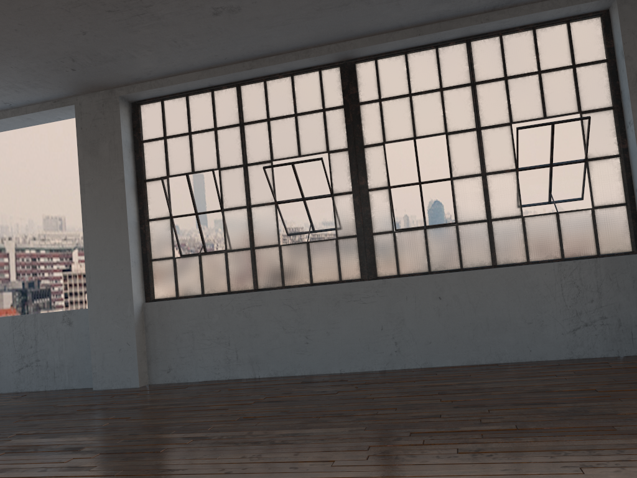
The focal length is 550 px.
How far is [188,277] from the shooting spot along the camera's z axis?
19.8 feet

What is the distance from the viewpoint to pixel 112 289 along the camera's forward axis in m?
5.96

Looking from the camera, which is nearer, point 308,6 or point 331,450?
point 331,450

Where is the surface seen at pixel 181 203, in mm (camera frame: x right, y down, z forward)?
(-1504, -554, 6045)

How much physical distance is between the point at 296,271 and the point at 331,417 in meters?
2.34

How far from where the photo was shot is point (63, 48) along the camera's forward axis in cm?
507

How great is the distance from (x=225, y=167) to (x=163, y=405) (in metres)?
2.60

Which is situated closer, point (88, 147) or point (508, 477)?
point (508, 477)

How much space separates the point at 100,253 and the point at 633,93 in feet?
17.9

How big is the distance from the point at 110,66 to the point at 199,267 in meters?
2.23

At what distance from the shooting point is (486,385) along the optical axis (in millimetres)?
4158

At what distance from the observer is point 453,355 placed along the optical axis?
5256 mm

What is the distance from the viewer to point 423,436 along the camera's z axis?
293 cm

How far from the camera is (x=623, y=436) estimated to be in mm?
2612

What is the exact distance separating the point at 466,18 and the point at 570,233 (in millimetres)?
2240

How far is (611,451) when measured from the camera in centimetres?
242

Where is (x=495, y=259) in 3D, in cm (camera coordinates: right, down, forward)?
(169, 5, 525)

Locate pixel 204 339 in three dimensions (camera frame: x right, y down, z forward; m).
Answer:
(-1.22, 0.91, 5.87)

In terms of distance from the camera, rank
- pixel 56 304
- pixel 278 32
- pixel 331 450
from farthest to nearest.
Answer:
1. pixel 56 304
2. pixel 278 32
3. pixel 331 450

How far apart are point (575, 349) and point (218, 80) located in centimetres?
444

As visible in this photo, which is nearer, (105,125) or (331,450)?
(331,450)

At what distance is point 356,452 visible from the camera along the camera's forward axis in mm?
2770

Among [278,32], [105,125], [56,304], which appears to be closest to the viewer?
[278,32]
